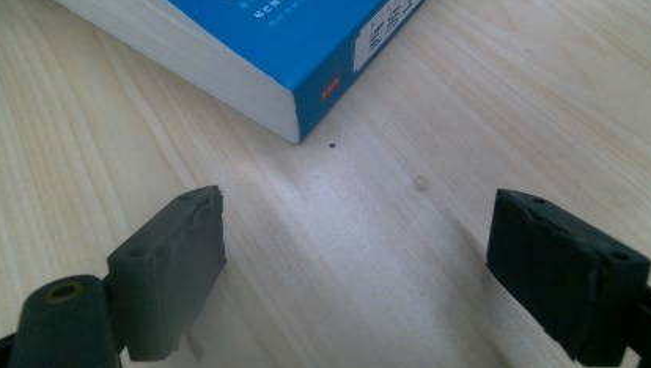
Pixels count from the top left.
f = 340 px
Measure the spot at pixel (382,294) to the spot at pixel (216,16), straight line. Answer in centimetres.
They're about 10.4 centimetres apart.
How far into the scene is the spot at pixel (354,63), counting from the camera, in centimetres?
It's about 12.8 centimetres away.
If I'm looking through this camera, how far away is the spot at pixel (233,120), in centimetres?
Its depth is about 13.2 centimetres.
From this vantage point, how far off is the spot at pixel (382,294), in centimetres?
That's 10.2 centimetres.
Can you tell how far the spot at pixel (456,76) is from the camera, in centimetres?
Around 14.2 centimetres.
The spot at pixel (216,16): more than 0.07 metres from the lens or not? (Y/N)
Y.
